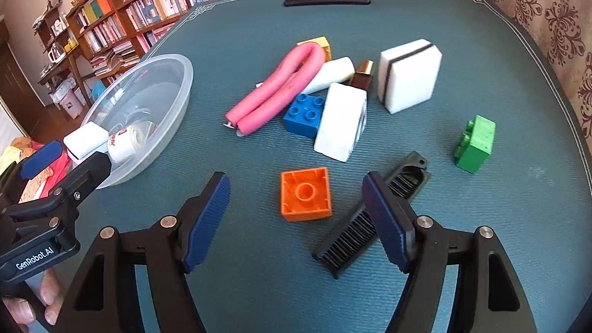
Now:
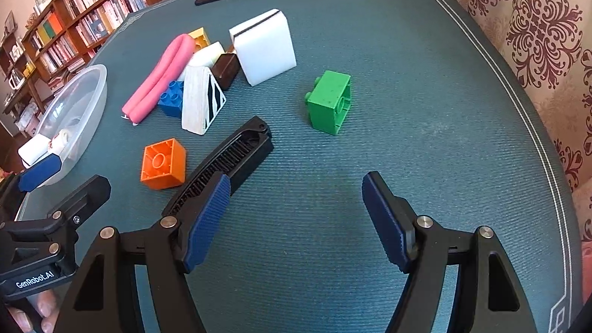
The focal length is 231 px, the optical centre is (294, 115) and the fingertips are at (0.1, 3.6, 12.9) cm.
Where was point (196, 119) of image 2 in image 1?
[341, 144]
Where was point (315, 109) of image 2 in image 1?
[473, 152]
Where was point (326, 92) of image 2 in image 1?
[482, 137]
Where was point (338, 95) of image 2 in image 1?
[490, 142]
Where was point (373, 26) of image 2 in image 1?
[481, 65]
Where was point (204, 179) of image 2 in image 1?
[364, 215]
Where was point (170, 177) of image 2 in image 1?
[325, 212]
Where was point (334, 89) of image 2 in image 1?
[488, 136]
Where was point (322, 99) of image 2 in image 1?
[480, 144]
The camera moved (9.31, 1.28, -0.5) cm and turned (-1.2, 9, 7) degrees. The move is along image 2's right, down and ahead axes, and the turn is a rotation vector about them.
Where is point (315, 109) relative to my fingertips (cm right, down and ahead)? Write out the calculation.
In image 1: (473, 152)
Lens distortion: too large to triangulate
Depth by eye: about 15.0 cm
Right of the camera = (x - centre x) * depth / focal length = (315 - 294) * 15.0 / 231 = 1.4 cm
Down from the camera = (y - centre y) * depth / focal length = (109 - 115) * 15.0 / 231 = -0.4 cm
Offset = (right, down, depth) - fingertips = (1.4, -0.4, 15.0) - (0.1, 3.6, 12.9) = (1.3, -4.0, 2.1) cm
Would the fingertips close on that exact spot? no
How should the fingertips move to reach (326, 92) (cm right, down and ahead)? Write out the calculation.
In image 1: (482, 137)
Lens distortion: too large to triangulate
Depth by eye: about 14.8 cm
Right of the camera = (x - centre x) * depth / focal length = (326 - 294) * 14.8 / 231 = 2.1 cm
Down from the camera = (y - centre y) * depth / focal length = (92 - 115) * 14.8 / 231 = -1.5 cm
Offset = (right, down, depth) - fingertips = (2.1, -1.5, 14.8) - (0.1, 3.6, 12.9) = (2.0, -5.1, 1.9) cm
Would the fingertips close on that exact spot? no
